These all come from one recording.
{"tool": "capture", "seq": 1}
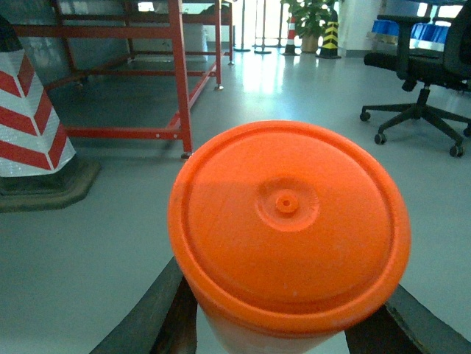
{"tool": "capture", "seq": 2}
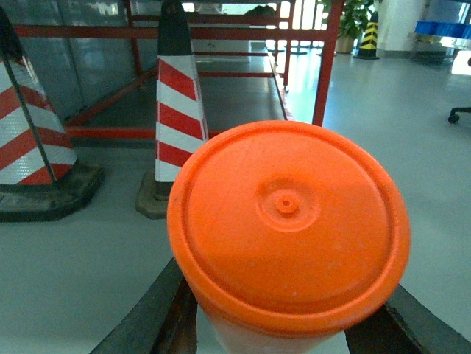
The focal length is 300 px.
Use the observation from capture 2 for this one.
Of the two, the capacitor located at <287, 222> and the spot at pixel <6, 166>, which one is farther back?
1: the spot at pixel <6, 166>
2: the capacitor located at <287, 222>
1
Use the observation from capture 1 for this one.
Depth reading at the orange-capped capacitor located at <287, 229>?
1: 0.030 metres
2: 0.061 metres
2
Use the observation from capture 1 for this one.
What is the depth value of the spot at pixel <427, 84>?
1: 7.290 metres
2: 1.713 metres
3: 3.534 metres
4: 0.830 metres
2
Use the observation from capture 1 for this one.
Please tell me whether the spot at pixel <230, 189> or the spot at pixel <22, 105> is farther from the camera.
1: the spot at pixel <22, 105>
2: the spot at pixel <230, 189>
1
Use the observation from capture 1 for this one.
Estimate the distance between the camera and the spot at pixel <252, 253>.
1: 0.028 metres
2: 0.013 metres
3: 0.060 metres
3
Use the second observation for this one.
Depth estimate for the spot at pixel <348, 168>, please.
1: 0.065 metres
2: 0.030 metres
1
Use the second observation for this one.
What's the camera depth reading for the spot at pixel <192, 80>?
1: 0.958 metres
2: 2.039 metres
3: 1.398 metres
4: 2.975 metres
1
